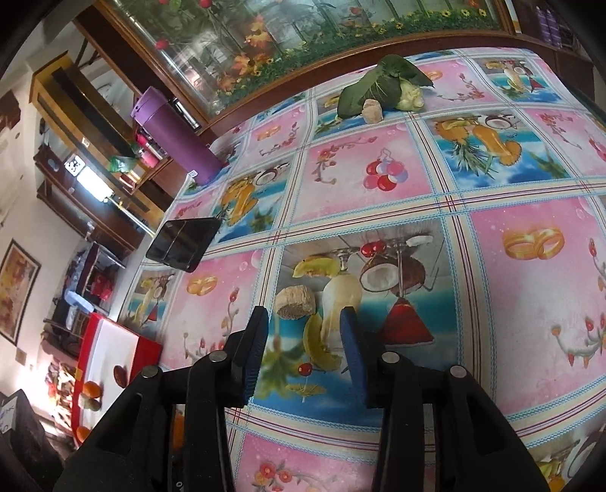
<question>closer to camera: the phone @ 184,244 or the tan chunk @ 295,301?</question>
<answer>The tan chunk.</answer>
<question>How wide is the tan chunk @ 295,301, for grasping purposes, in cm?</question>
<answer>2.6 cm.</answer>
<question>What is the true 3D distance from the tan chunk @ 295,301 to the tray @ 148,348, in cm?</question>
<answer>18.1 cm.</answer>
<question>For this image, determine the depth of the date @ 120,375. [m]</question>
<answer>0.195 m.</answer>
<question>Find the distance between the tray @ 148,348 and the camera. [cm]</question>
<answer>19.1 cm.</answer>
